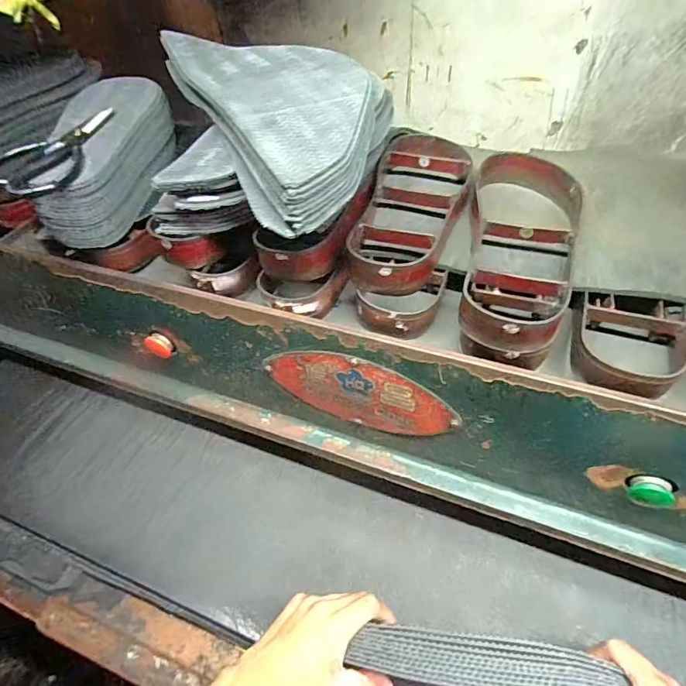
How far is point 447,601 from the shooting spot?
542mm

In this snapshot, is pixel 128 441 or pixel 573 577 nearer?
pixel 573 577

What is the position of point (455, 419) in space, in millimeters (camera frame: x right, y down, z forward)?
(123, 83, 471)

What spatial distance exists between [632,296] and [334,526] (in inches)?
18.43

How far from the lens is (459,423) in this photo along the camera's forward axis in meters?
0.473

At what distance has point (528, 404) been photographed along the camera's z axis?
410 mm

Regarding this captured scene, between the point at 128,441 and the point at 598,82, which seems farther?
the point at 598,82

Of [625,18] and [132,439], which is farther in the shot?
[625,18]

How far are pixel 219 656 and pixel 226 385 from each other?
1.153 ft

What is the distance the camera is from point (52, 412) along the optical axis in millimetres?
759

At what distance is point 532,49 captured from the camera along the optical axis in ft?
4.036

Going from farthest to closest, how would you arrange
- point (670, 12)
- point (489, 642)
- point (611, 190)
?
point (670, 12) > point (611, 190) > point (489, 642)

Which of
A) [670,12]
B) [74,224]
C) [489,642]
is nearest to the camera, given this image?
[489,642]

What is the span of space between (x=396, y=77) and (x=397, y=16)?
15.5cm

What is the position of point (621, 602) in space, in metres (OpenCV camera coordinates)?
(0.340, 0.317, 0.527)

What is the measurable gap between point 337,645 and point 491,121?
1.483 metres

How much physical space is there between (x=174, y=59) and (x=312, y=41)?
1079 mm

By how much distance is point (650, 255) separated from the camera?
44.9 centimetres

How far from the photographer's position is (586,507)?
19.12 inches

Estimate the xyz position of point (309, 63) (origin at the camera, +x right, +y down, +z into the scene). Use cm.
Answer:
(-3.6, -29.7, 45.9)

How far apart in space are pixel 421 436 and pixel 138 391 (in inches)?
18.39

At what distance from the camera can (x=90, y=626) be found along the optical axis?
57.3 cm

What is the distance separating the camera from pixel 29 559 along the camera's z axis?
0.621m
